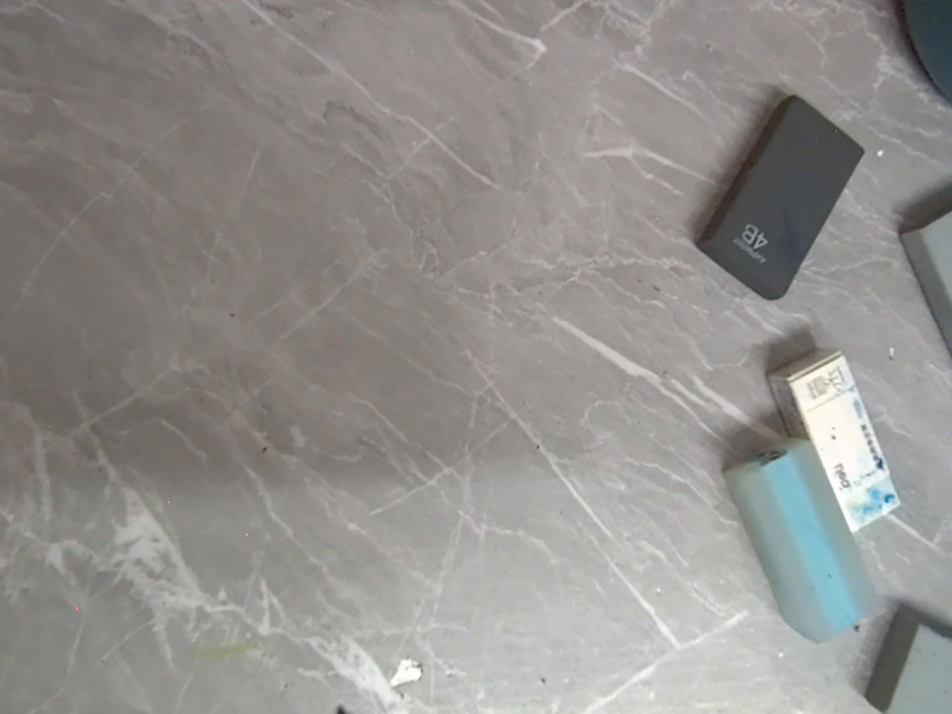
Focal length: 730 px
**Question:** Identify the direction, left or right, in which the white eraser at x=816, y=383 must move to be horizontally centred in the picture.
**Answer:** left

**Question:** As seen in the frame, should the white eraser at x=816, y=383 be carried up or down to reach the dark eraser at x=787, y=186?
**Answer:** up

**Question:** Does the dark eraser at x=787, y=186 measure over 10 millimetres across? Return a boolean.
**Answer:** true

